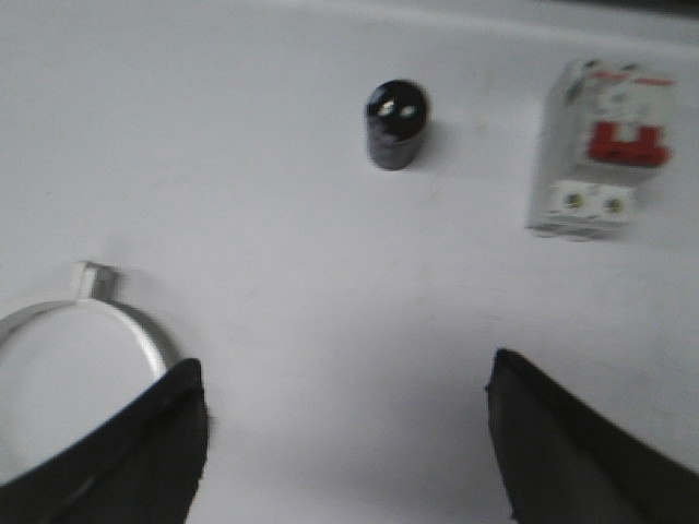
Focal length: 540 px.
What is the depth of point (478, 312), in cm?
28.4
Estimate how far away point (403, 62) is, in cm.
30.7
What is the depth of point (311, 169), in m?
0.300
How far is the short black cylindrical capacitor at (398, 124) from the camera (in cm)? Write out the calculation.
True size: about 2.8 cm
Endpoints: (367, 124), (426, 124)
Apparent size = 426 - 367 = 59 px
Depth = focal length * true size / apparent size = 540 * 2.8 / 59 = 25.6 cm
